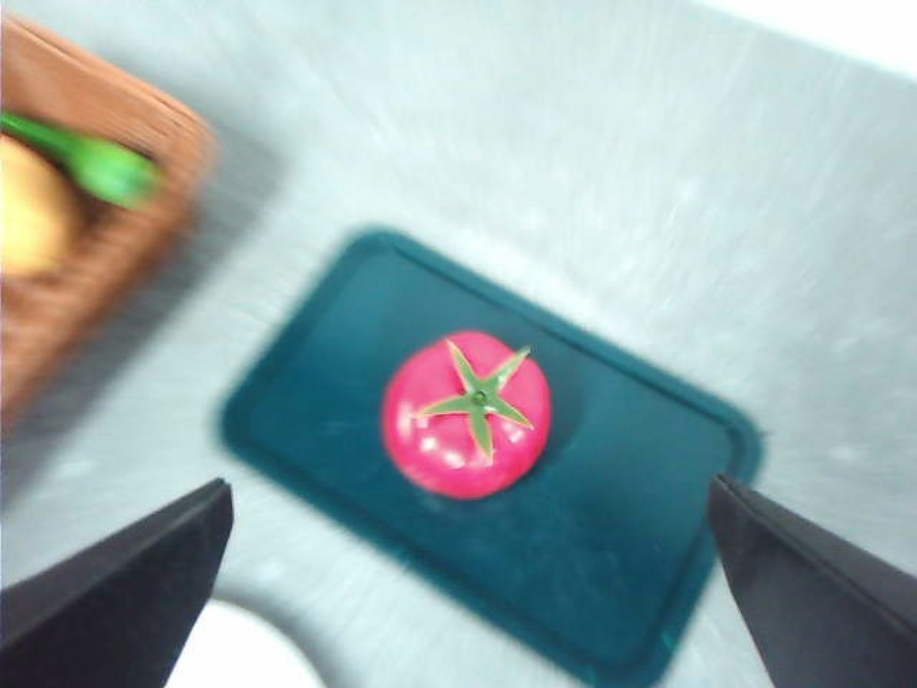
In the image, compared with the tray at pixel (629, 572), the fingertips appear higher.
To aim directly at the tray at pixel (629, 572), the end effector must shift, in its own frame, down.
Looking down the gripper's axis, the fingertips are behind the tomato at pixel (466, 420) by 6.1 inches.
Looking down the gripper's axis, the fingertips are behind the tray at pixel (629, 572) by 6.2 inches.
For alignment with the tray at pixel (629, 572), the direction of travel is right.
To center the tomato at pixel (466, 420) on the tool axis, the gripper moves 0.1 inches left and 2.6 inches down.
